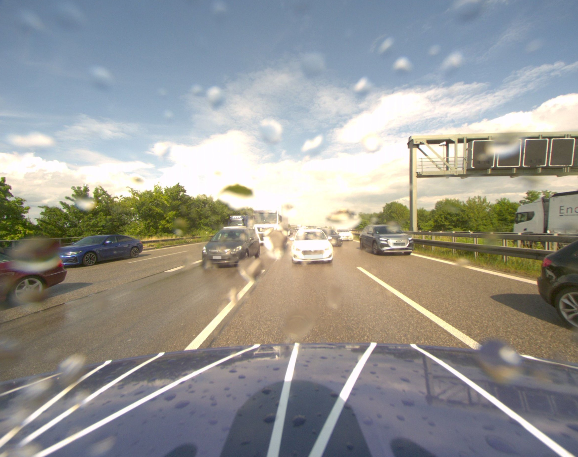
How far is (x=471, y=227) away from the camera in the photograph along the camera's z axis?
4250 centimetres

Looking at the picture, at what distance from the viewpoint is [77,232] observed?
23.1 metres

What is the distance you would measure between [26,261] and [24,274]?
1.43ft

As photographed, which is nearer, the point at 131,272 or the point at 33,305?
the point at 33,305

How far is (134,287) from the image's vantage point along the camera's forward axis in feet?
23.3

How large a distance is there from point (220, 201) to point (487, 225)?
55.9m

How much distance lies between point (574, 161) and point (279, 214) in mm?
22186

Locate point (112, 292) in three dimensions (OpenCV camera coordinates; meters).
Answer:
(-4.97, 1.81, 6.61)

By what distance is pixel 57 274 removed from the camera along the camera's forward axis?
6.01 meters

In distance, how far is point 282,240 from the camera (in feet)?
80.9

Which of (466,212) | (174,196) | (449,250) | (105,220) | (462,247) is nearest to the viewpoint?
(462,247)

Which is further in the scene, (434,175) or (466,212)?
(466,212)

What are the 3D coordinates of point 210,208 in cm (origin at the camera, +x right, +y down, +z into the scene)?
(-1623, -421, 4829)

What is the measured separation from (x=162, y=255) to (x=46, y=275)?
10.8m

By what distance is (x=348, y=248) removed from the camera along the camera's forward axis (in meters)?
16.5

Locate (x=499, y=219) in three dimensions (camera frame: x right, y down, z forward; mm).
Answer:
(38443, -1652, 39503)

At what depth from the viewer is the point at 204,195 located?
51.2 metres

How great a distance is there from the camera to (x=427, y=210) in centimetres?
6304

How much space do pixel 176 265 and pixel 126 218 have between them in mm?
21241

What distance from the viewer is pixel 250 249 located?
1046cm

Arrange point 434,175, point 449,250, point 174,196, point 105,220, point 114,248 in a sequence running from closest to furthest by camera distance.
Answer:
point 449,250, point 114,248, point 434,175, point 105,220, point 174,196

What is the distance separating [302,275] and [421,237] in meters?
9.89

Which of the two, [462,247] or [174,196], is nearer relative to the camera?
[462,247]
